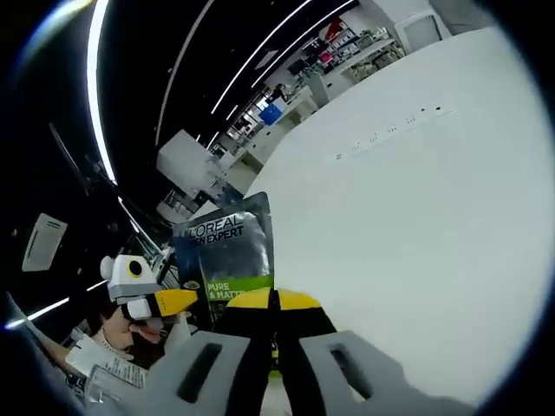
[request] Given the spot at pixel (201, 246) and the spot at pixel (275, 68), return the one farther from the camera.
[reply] the spot at pixel (275, 68)
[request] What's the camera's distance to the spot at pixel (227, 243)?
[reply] around 14.9 cm
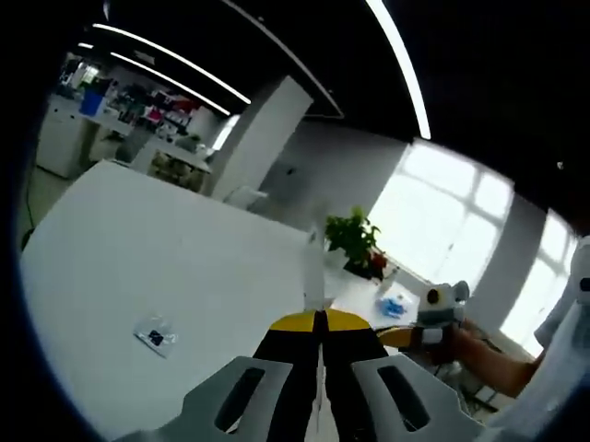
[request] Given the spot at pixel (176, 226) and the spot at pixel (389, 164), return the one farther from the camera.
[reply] the spot at pixel (389, 164)
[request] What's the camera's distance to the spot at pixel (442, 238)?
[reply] around 203.0 cm
